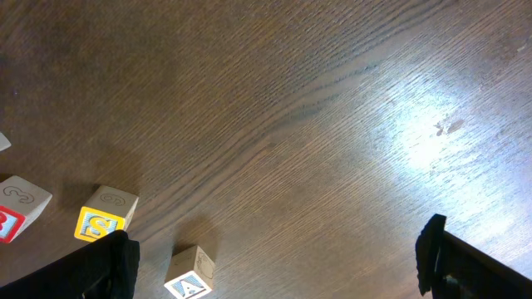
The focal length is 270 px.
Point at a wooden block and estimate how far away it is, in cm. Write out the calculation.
Pixel: (191, 269)
Edge pixels: (167, 270), (212, 275)
Span in the image = √((212 - 167)² + (275 - 270)²) = 45 px
True span ≈ 3.9 cm
Distance from the camera = focal length · true span / span in the image = 270 · 3.9 / 45 = 23.4 cm
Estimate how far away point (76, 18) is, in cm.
17.0
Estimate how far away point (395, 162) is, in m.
0.235
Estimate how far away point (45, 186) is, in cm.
21.1
